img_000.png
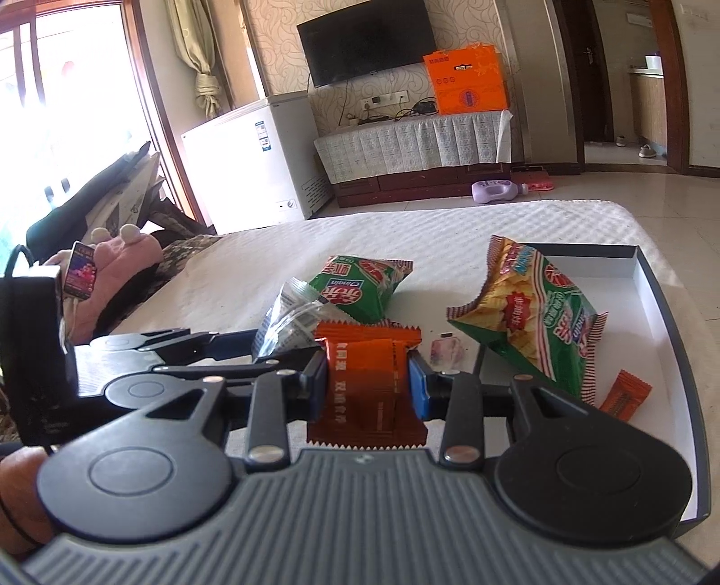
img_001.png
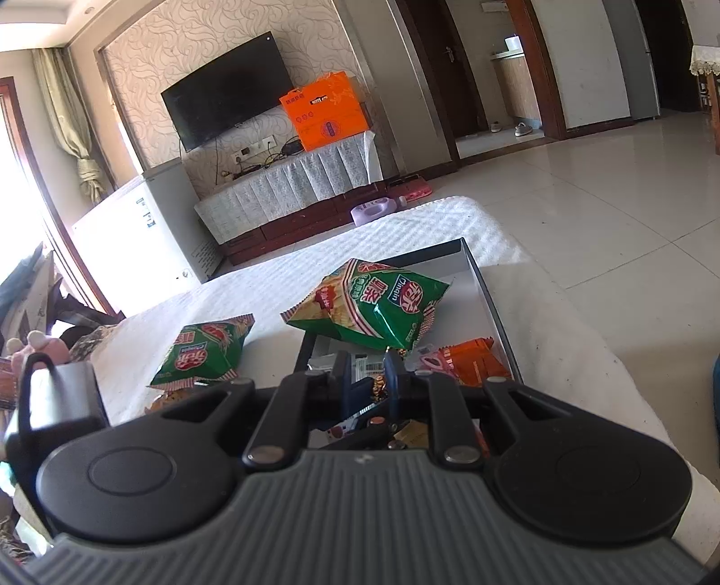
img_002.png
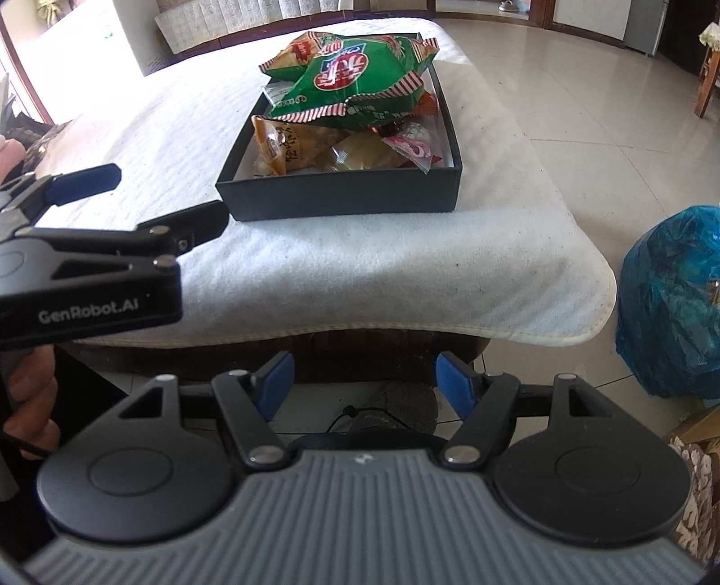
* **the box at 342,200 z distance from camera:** 0.22m.
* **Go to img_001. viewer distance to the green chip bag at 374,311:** 0.28m.
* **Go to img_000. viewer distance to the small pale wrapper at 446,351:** 0.30m.
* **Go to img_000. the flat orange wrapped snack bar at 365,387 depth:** 0.12m.
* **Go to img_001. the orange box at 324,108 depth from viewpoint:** 1.70m.
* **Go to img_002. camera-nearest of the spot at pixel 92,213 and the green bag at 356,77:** The green bag at 356,77.
